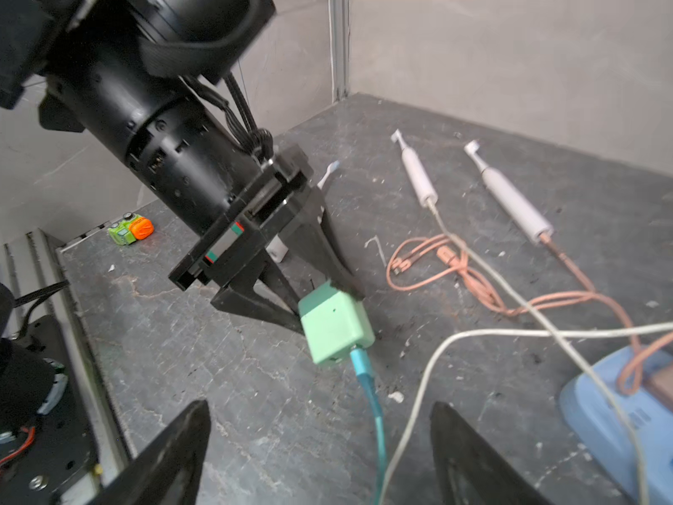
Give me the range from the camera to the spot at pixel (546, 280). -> About 32.9 centimeters from the camera.
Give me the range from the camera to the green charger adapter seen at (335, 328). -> About 18.3 centimeters from the camera.
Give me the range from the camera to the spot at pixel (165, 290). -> About 34.8 centimeters from the camera.
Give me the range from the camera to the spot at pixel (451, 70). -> About 58.2 centimeters from the camera.
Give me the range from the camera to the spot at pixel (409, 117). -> About 62.6 centimeters from the camera.
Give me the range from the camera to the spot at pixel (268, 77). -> About 63.2 centimeters from the camera.
